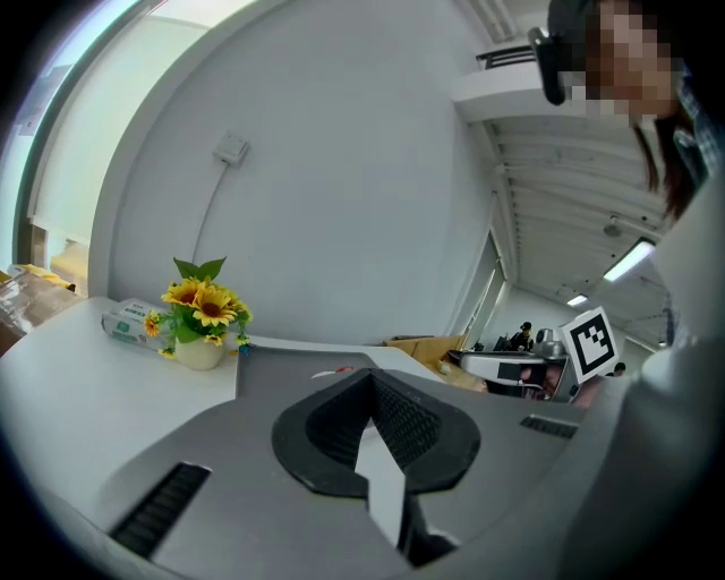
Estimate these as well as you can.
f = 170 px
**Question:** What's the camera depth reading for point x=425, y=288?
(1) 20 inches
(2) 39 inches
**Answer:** 2

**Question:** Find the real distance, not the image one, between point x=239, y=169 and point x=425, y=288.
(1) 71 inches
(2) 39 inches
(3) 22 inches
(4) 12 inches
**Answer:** 2

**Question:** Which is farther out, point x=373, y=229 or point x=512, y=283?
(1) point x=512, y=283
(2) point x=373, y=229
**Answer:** 1

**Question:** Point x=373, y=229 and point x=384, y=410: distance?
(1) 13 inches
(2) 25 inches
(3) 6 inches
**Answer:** 2

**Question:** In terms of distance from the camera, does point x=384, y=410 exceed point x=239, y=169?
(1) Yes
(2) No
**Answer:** 2

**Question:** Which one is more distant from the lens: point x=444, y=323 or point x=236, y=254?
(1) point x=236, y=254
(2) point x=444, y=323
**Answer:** 2

